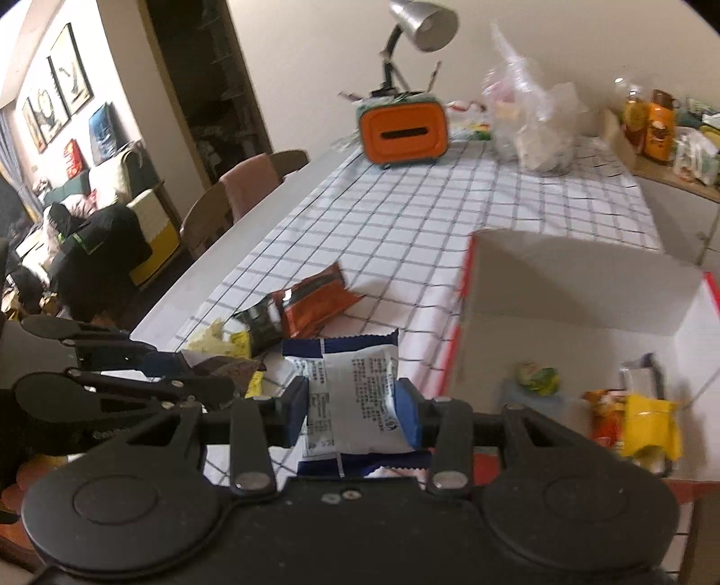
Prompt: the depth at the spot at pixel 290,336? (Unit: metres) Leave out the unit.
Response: 0.375

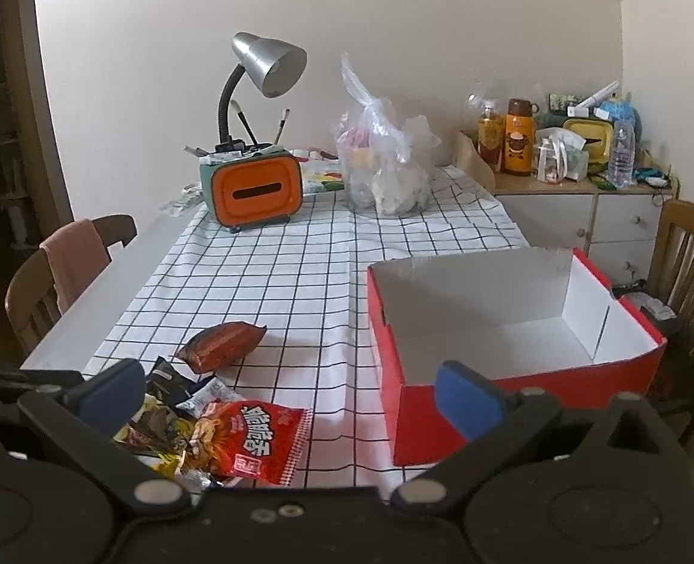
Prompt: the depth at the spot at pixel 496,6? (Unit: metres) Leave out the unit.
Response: 1.049

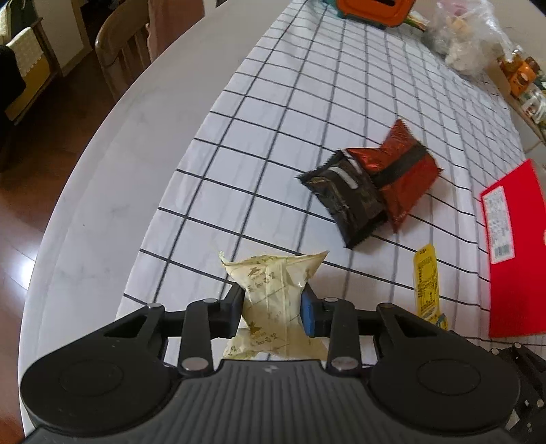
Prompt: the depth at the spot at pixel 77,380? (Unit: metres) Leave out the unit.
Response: 0.042

